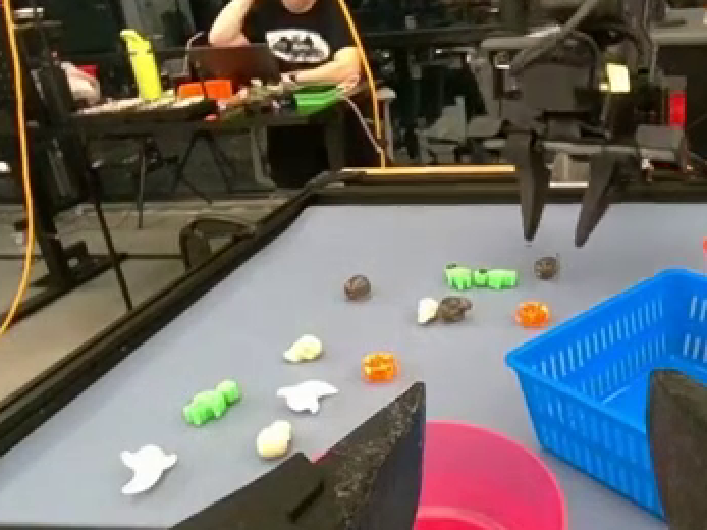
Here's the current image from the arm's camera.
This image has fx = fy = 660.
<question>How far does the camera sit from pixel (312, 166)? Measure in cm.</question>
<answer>~253.3 centimetres</answer>
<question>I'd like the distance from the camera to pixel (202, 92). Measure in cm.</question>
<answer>~235.9 centimetres</answer>
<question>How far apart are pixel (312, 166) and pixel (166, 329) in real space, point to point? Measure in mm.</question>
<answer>~2029 millimetres</answer>
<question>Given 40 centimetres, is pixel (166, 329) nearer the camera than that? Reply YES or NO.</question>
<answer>NO</answer>
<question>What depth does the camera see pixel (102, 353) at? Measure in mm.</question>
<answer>~500 millimetres</answer>
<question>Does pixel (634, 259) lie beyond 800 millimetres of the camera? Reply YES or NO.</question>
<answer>NO</answer>
